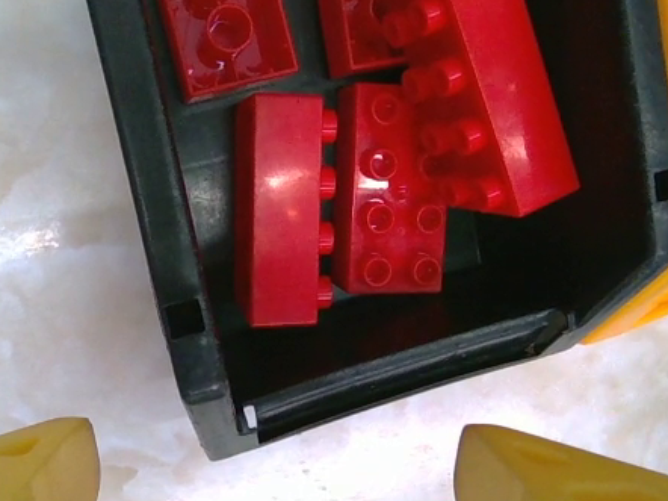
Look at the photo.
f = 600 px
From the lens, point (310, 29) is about 18.8cm away.
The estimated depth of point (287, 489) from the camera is 21.1cm.
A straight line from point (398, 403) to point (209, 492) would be 7.3cm long.
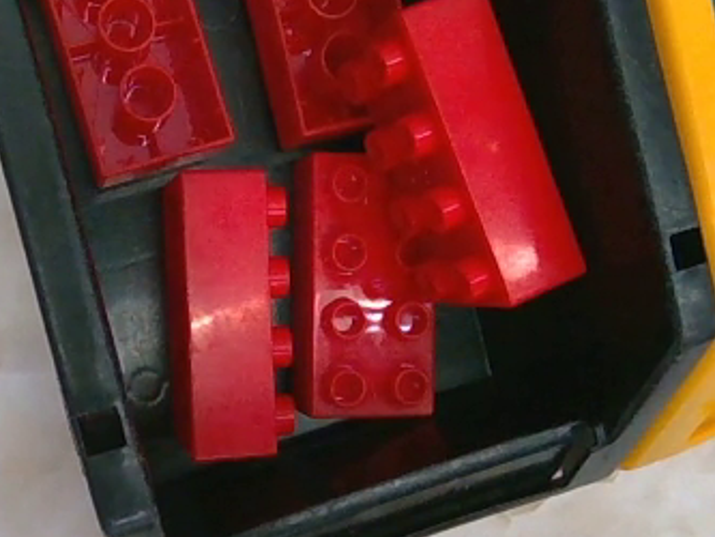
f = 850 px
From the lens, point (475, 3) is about 17.7cm away.
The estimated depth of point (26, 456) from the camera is 19.9cm.
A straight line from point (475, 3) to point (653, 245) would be 5.9cm long.
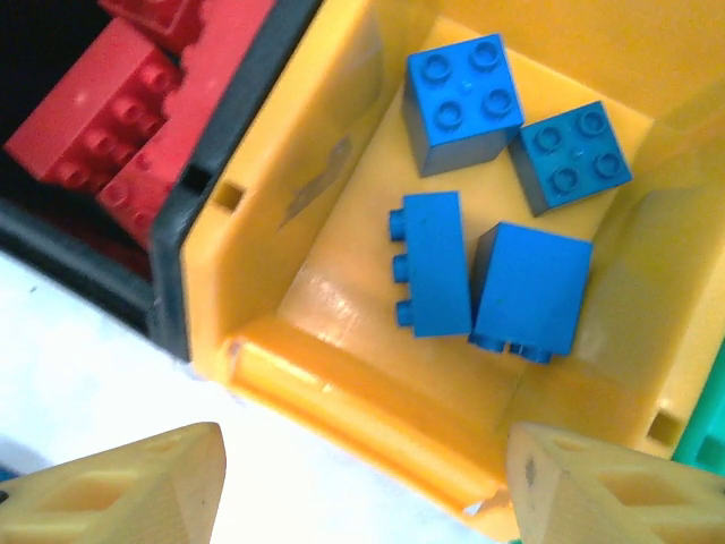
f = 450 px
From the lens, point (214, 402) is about 18.4cm away.
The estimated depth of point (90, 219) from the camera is 17.2cm.
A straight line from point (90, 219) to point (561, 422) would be 18.2cm long.
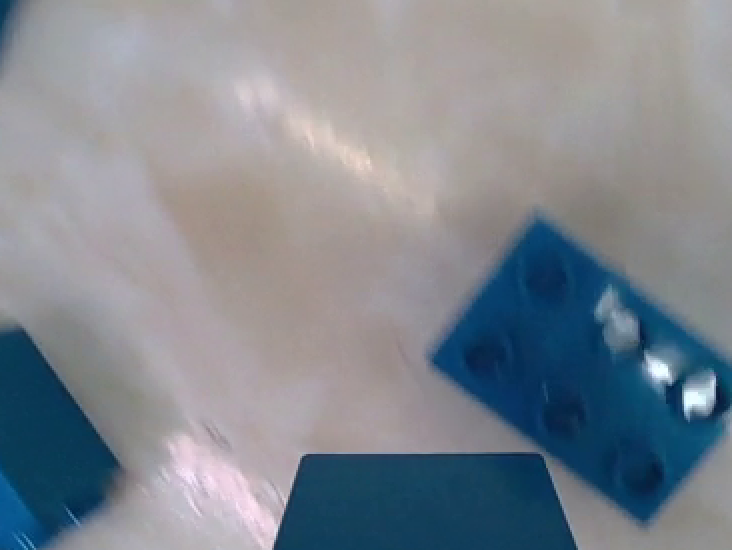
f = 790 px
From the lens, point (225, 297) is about 16.0cm away.
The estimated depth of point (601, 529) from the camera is 14.9cm.
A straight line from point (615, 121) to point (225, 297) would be 8.3cm long.
